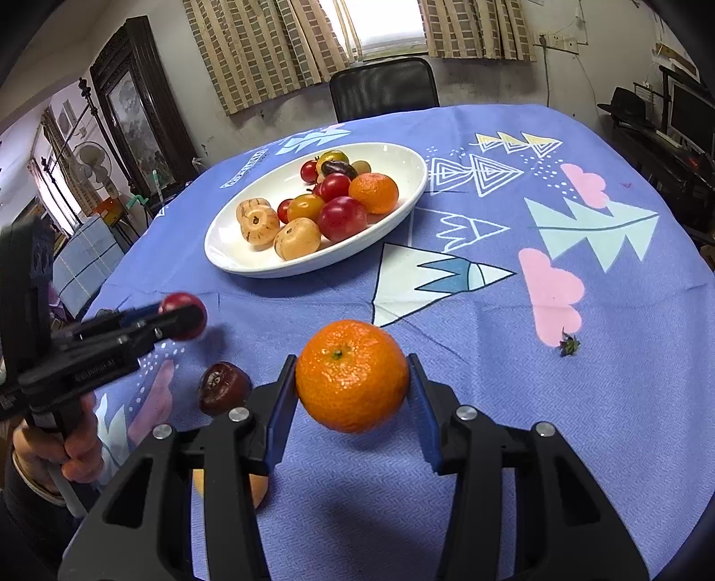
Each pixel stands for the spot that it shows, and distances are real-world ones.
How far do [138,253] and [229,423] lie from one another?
0.519 meters

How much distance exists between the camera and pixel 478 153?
0.993 feet

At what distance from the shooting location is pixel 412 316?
0.584ft

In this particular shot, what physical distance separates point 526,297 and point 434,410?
0.420 ft

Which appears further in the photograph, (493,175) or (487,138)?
(487,138)

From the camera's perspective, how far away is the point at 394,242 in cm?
23.6

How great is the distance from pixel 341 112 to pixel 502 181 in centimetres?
98.4

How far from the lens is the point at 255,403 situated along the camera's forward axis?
0.269ft

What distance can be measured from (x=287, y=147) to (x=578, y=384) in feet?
2.014

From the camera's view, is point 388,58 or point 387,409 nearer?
point 387,409

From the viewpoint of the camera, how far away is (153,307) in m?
0.179

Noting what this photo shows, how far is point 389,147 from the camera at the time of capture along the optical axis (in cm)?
31.1

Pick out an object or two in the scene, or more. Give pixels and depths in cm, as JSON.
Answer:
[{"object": "orange", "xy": [351, 375], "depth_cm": 9.2}]

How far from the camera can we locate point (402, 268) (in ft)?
0.691

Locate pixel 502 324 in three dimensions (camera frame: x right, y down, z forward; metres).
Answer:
(0.093, 0.020, 0.154)

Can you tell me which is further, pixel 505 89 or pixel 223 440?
pixel 505 89

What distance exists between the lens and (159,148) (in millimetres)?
1169

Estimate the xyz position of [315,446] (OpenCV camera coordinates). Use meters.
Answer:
(-0.022, 0.088, 0.138)
